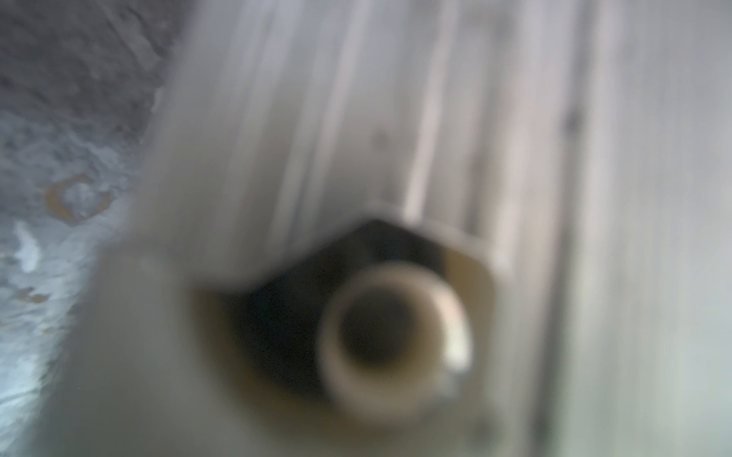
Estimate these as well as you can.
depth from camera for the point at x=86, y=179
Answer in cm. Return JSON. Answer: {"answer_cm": 6.3}
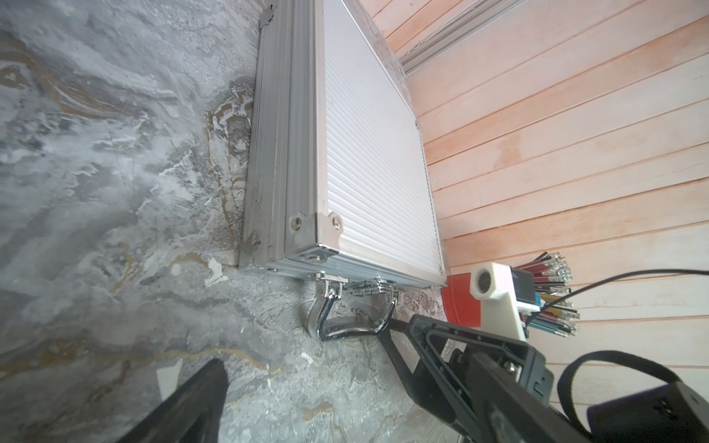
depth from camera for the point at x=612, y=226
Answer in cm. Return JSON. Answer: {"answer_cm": 46.2}
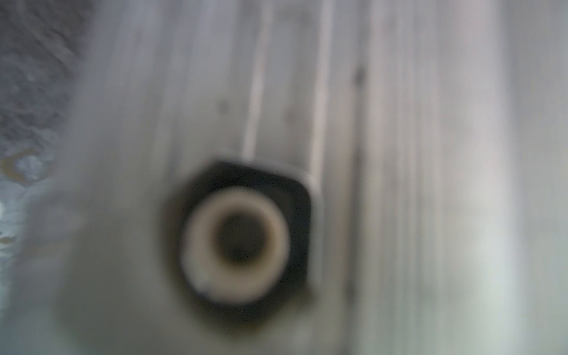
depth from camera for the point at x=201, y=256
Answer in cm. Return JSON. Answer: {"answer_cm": 5.3}
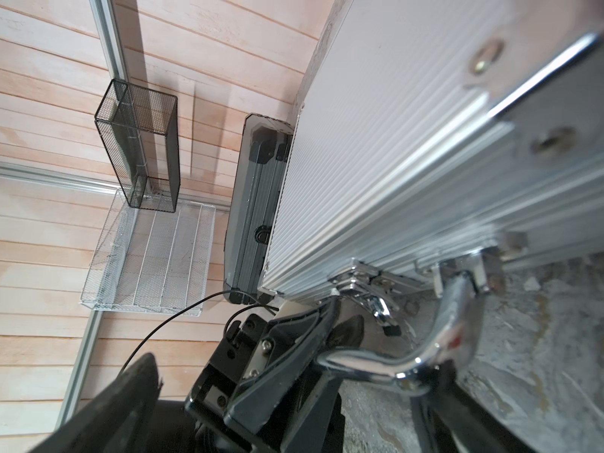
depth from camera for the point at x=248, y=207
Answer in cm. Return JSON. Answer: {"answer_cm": 41.1}
